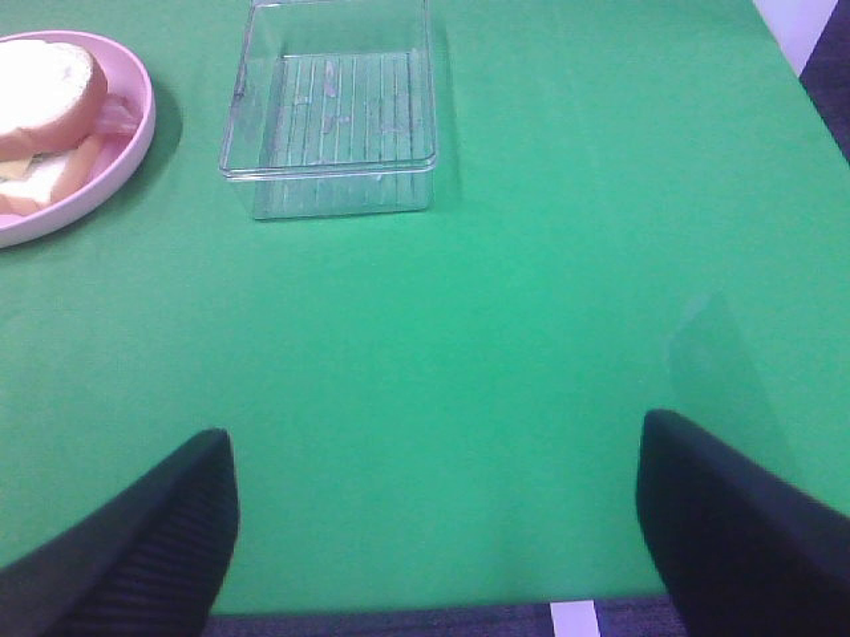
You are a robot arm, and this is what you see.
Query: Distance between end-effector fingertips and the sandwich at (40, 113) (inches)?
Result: approx. 16.4in
